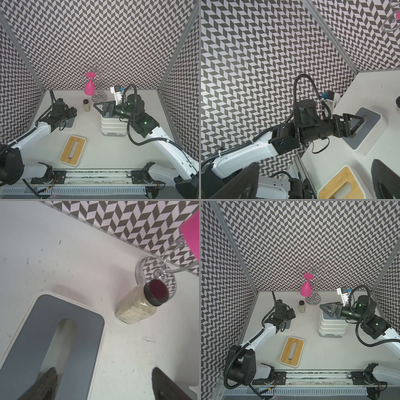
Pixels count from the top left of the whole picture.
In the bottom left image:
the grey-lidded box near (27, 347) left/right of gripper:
left
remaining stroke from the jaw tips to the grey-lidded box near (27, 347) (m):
0.052
